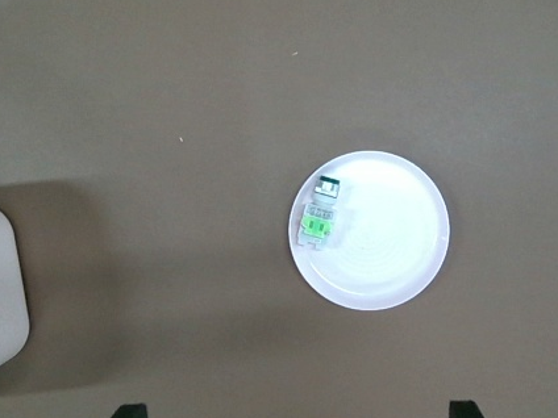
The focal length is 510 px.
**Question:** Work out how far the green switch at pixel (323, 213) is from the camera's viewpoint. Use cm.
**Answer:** 57.4 centimeters

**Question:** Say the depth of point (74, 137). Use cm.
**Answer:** 64.1 centimeters

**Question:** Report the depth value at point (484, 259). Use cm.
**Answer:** 57.9 centimeters

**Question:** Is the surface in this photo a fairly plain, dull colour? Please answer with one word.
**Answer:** Yes

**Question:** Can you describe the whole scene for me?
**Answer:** A round white plate sits on a plain grey-brown surface, with a small clear and bright green part lying near its left edge. A white object with rounded corners is partly visible at the left side of the photo, casting a shadow. Two dark tips, probably the gripper's, poke in at the bottom edge.

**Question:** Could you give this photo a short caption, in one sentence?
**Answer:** A small green-and-clear part rests on a round white plate.

